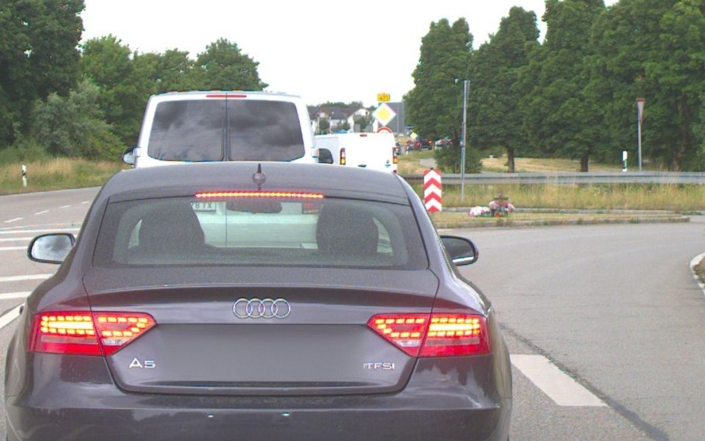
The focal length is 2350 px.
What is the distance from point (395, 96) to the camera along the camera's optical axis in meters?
76.3

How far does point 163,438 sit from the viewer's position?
7.52m

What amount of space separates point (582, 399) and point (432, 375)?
20.1ft

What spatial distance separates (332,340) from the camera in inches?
301

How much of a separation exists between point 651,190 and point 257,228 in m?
48.5

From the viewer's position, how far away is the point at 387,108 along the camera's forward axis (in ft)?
251

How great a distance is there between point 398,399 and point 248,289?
605mm

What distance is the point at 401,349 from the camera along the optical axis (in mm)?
7691

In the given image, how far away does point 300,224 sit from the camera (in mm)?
7821

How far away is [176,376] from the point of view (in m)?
7.65

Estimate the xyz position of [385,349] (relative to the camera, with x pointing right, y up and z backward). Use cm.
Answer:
(11, -42, -771)

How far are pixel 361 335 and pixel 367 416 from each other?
0.90 feet

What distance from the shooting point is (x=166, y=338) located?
7643 mm

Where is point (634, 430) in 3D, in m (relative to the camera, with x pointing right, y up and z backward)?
(1.46, -1.08, -12.22)

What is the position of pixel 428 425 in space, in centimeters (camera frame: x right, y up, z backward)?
(24, -66, -763)

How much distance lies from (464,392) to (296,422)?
56cm

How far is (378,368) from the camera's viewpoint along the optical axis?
7.68 metres

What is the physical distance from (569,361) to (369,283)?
8.32 meters
